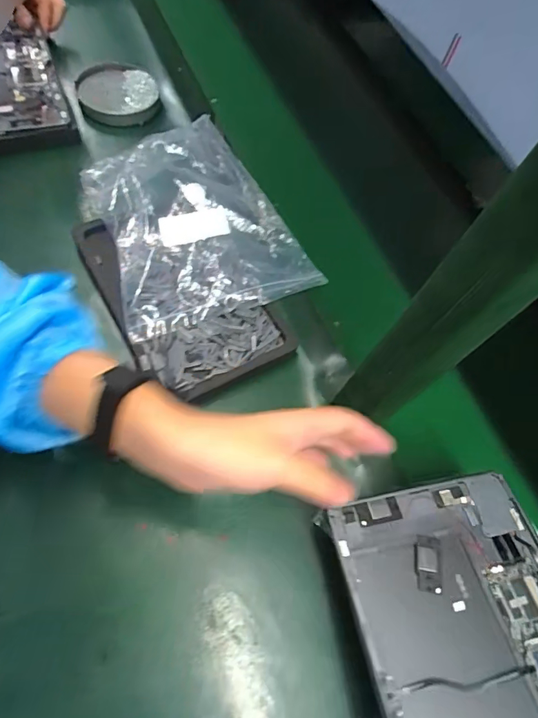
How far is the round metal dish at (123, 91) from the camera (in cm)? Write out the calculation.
Endpoints: (76, 95), (160, 95)
Physical size: about 11.9 cm
Apparent size = 160 - 76 = 84 px
Focal length: about 440 px
Distance from the camera = focal length * physical size / apparent size = 440 * 11.9 / 84 = 62.3 cm
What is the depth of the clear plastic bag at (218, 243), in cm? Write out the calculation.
Endpoints: (126, 330), (310, 258)
Physical size: about 23.2 cm
Apparent size = sqrt((310 - 126)^2 + (330 - 258)^2) = 198 px
Distance from the camera = focal length * physical size / apparent size = 440 * 23.2 / 198 = 51.6 cm
